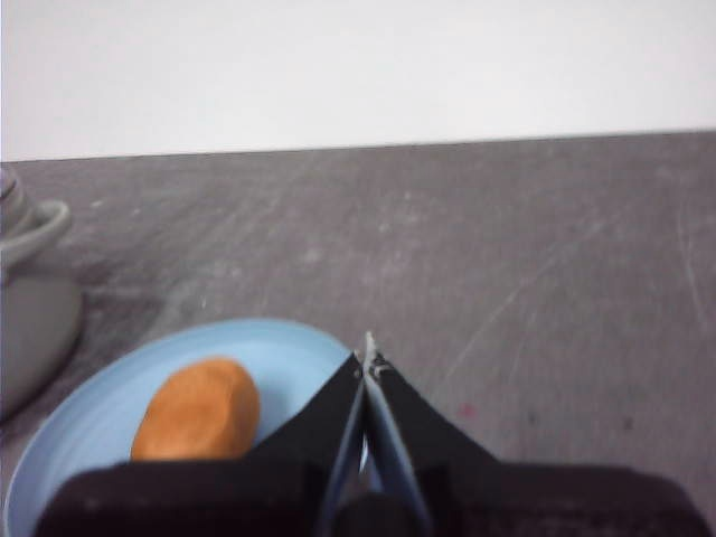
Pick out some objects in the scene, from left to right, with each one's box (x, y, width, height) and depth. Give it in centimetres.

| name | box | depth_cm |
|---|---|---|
| light blue plate | [4, 319, 345, 218] | 35.8 |
| orange food item | [131, 357, 129, 104] | 25.9 |

